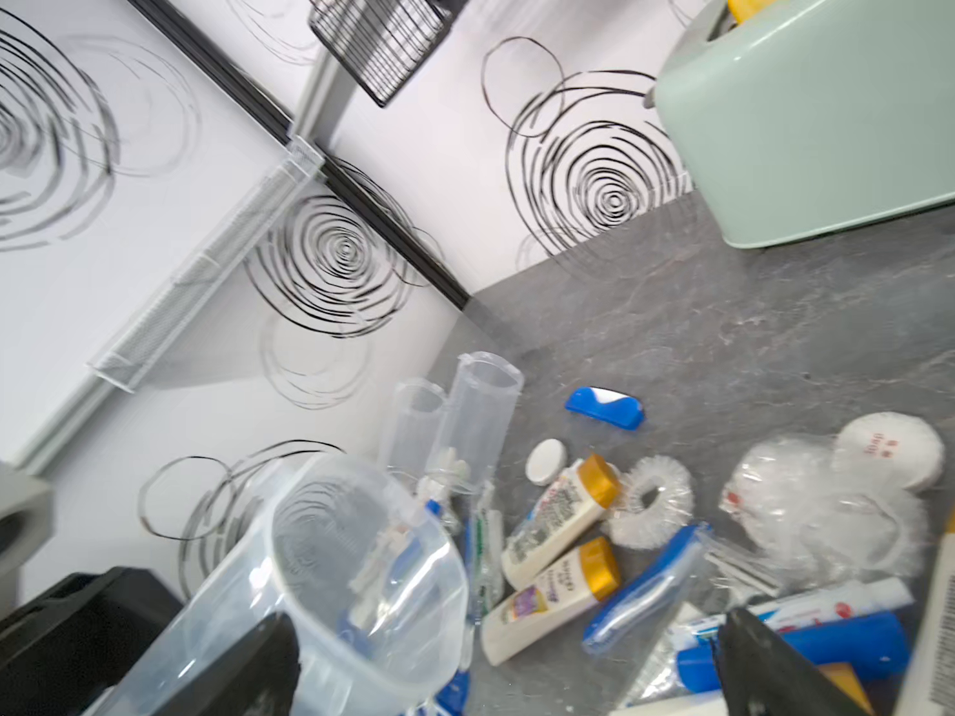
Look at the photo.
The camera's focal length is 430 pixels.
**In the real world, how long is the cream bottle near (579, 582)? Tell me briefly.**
At its longest, the cream bottle near (579, 582) measures roughly 4.7 inches.

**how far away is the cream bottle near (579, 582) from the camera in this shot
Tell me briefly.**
In camera coordinates, the cream bottle near (579, 582) has a depth of 11.9 inches.

